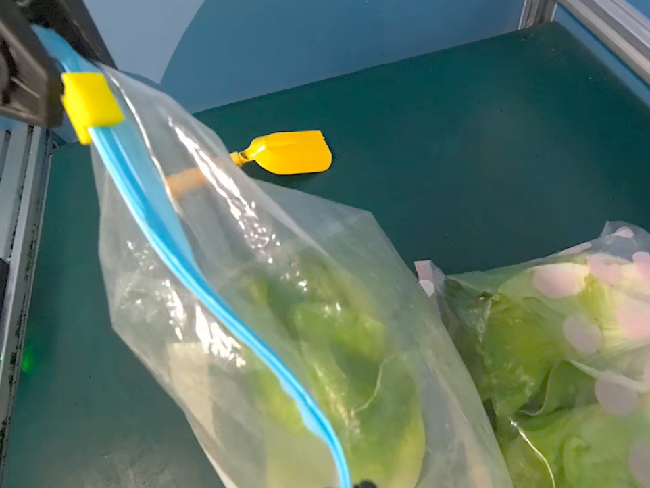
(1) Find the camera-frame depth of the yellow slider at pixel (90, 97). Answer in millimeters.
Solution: 109
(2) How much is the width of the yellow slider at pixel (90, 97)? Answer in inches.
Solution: 0.5
